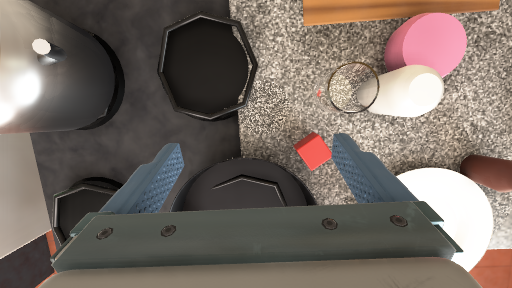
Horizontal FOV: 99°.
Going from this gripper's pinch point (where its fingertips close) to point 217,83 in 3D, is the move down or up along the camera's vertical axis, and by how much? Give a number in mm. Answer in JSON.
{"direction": "up", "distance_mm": 118}

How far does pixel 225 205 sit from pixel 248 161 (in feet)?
0.333

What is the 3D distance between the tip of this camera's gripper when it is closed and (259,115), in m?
0.269

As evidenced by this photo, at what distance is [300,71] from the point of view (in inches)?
16.18

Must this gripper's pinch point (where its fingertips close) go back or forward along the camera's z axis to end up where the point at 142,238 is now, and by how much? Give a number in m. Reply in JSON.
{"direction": "back", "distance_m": 0.096}

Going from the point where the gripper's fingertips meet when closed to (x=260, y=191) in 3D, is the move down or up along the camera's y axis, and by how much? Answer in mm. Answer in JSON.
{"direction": "down", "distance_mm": 90}

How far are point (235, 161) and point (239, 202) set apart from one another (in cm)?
8.4

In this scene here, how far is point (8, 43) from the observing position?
257mm

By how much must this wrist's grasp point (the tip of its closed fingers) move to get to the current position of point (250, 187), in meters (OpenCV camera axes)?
(-0.011, 0.082, 0.275)

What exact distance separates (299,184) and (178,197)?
22.4 cm

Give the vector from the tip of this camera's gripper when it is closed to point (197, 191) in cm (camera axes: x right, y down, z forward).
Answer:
(-11.6, 8.9, 27.3)

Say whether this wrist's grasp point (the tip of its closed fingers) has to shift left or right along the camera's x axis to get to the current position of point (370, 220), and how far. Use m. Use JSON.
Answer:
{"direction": "right", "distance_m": 0.035}

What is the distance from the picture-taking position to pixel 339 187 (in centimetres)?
44.4

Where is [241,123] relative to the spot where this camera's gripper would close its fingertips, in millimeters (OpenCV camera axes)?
(-28, -44, 266)

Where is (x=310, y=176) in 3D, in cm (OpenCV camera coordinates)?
(10.9, 6.5, 44.3)

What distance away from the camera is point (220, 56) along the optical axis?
1.334 ft

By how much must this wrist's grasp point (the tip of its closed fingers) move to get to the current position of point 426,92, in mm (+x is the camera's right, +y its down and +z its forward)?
(232, -74, 137)

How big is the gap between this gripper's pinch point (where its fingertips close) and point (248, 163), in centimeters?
27.0

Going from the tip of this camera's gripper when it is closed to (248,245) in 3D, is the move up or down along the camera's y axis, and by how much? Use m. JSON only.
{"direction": "down", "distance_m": 0.024}

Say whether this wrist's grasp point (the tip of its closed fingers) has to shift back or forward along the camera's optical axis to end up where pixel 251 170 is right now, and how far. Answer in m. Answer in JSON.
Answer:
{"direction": "forward", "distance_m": 0.269}
